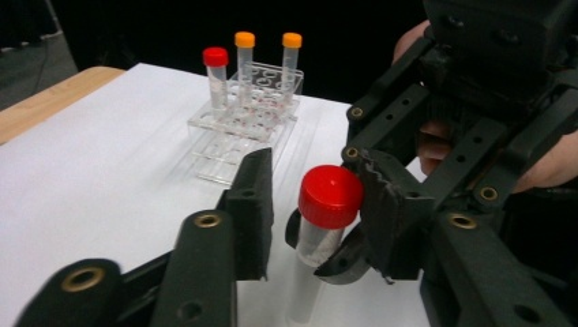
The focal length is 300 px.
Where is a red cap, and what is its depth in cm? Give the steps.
Location: (331, 187)
Edge pixels: (330, 165), (330, 228)
Apparent span = 228 - 165 = 63 px
Physical span ≈ 2.2 cm
Depth = focal length * physical span / apparent span = 300 * 2.2 / 63 = 10.5 cm
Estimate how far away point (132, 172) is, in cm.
32.1
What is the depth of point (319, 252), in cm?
11.0
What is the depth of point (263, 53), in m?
0.927
